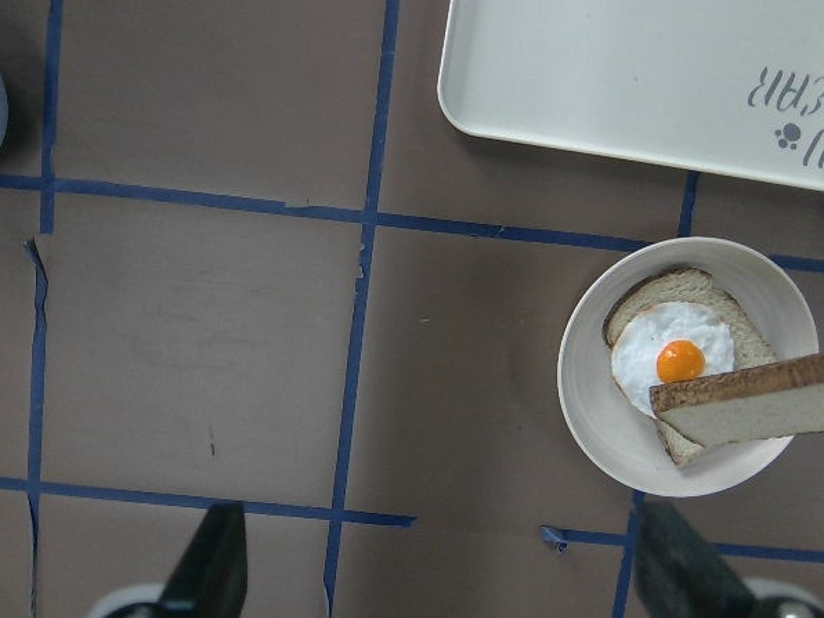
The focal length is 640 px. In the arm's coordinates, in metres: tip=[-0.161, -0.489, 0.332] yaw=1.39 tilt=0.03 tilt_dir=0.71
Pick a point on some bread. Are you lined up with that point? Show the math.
Bread: pixel (773, 400)
Going straight down, the gripper lands at: (393, 310)
Offset right in the picture ≈ 0.212 m
Offset up in the picture ≈ -0.033 m
Picture right, in the arm's axes = (cos(yaw), sin(yaw)) = (cos(1.39), sin(1.39)) = (0.180, 0.984)
Picture up, in the arm's axes = (-sin(yaw), cos(yaw)) = (-0.984, 0.180)
Move = offset right · picture right + offset up · picture up = 0.212 · (0.180, 0.984) + (-0.033) · (-0.984, 0.180) = (0.071, 0.203) m
Target = tip + move = (-0.161, -0.489) + (0.071, 0.203) = (-0.090, -0.286) m
Distance to move = √(0.071² + 0.203²) = 0.215 m
Lined up (within 0.02 m)? 0.215 ≥ 0.02, so no
